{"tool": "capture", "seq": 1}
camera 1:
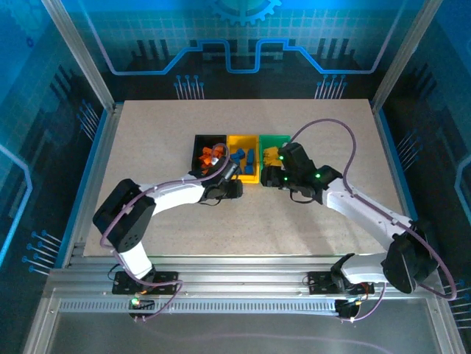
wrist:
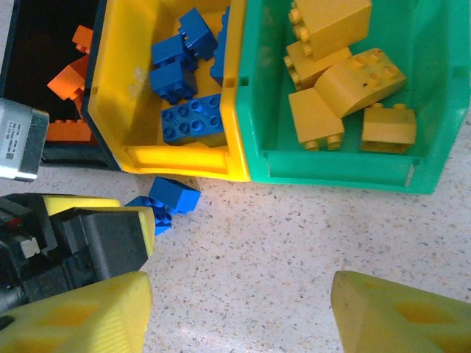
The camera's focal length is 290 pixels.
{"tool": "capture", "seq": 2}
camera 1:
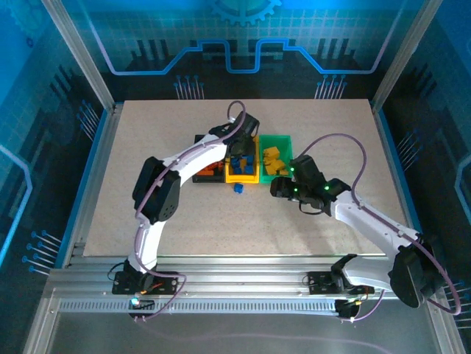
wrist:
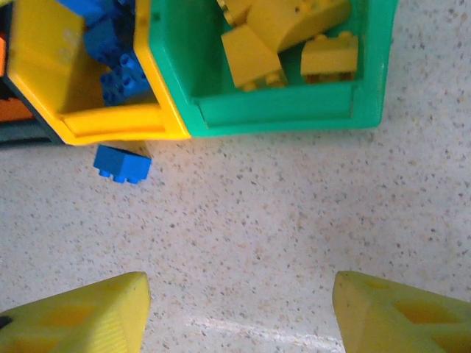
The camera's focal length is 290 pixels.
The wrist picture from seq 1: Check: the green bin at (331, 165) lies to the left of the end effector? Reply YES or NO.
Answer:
NO
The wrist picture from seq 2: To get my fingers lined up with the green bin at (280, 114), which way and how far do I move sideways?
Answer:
right: 0.9 in
